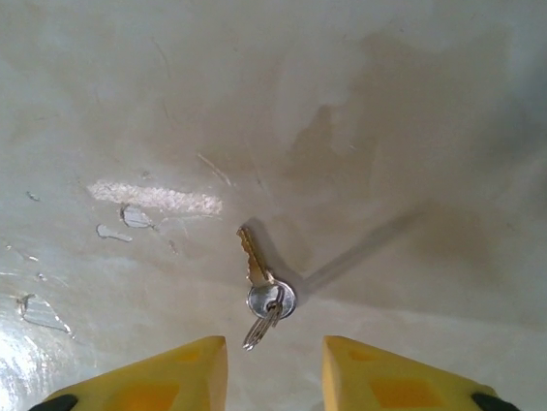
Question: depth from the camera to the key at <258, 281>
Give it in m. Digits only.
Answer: 0.11

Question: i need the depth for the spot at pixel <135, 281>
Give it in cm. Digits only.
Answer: 12

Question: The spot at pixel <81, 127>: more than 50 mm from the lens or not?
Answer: Yes.

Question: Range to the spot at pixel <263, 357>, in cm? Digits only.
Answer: 12

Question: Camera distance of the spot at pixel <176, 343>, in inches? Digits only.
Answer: 5

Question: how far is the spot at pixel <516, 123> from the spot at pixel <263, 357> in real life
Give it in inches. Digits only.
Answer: 4

